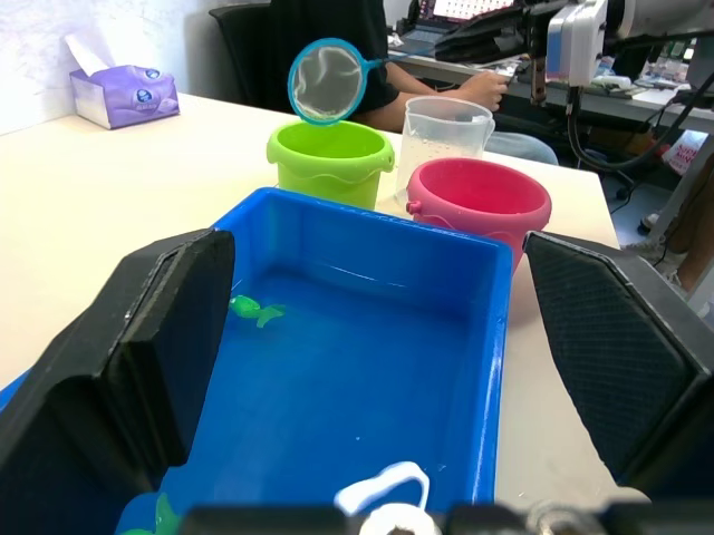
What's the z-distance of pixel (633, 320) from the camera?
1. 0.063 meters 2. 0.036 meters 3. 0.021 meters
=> 1
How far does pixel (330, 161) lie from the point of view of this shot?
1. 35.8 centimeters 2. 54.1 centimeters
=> 1
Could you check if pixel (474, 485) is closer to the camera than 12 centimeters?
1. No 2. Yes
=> 1
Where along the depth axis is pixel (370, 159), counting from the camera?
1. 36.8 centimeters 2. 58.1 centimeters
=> 1
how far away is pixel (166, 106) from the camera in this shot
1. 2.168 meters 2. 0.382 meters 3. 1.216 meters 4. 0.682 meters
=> 4
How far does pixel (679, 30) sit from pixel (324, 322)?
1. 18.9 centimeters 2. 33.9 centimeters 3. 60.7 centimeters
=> 2
